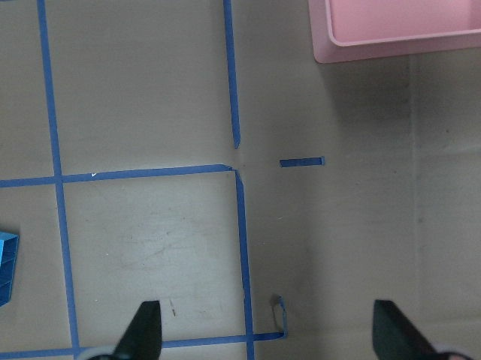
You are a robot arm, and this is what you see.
> Left or right: which way must the jaws travel to line up with the blue block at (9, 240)?
left
> How far away along the pointing direction is the blue block from the gripper fingertips?
11.3 in
